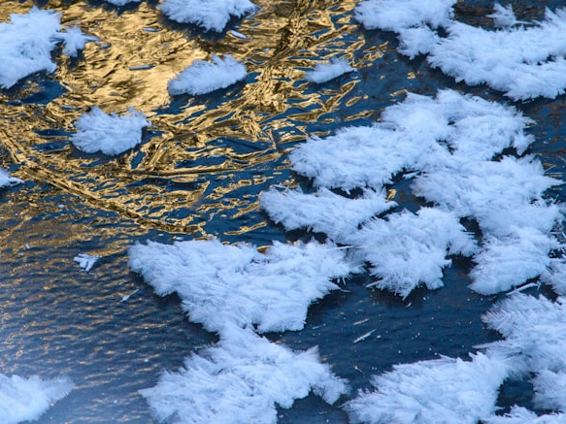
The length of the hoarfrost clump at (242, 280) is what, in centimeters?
8.5
